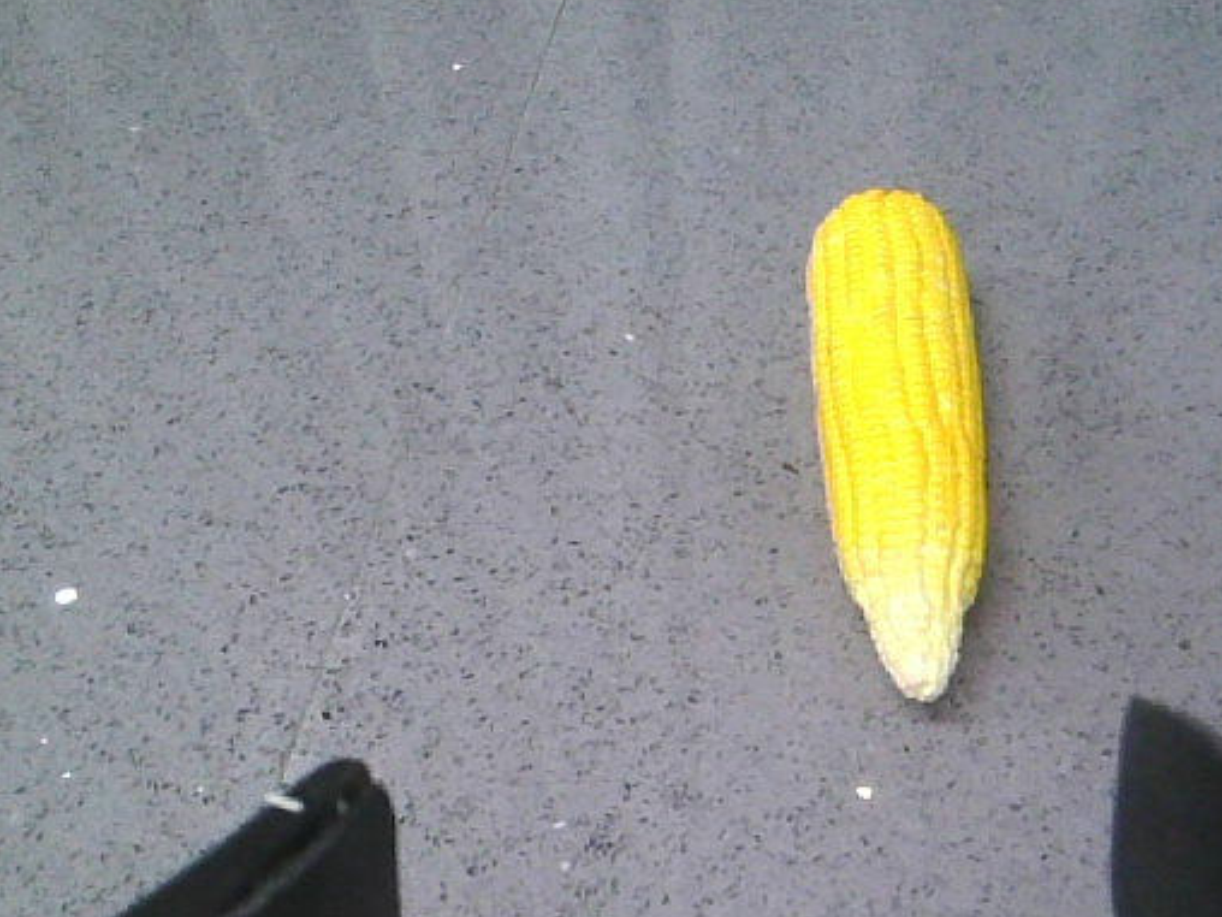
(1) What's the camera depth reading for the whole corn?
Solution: about 0.326 m
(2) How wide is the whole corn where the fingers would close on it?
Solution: about 0.046 m
